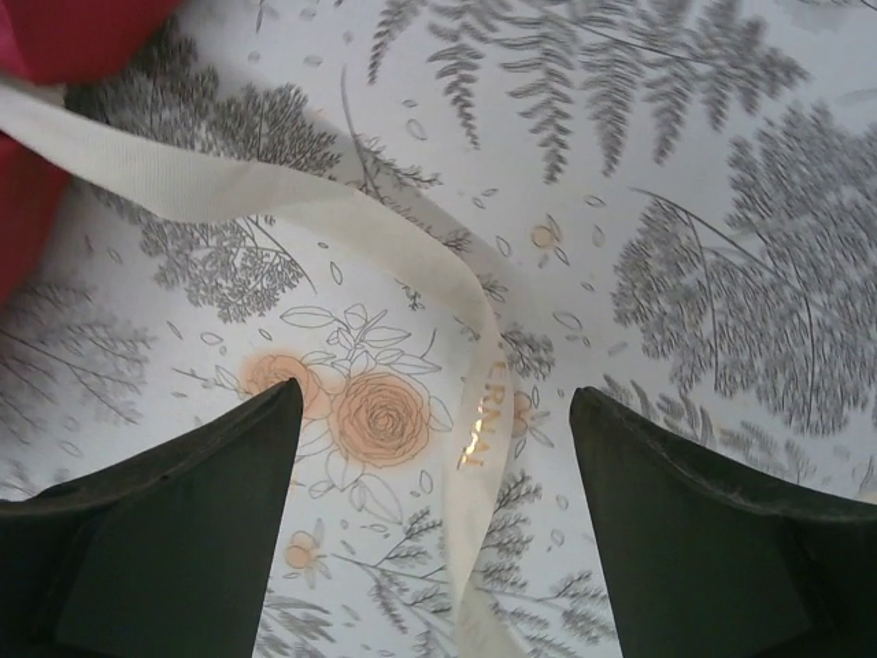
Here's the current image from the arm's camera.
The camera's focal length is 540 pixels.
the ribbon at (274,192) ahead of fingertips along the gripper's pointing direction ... 6.2 centimetres
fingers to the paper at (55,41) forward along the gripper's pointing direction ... 7.7 centimetres
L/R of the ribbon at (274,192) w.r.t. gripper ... left
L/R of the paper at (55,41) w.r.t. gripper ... left
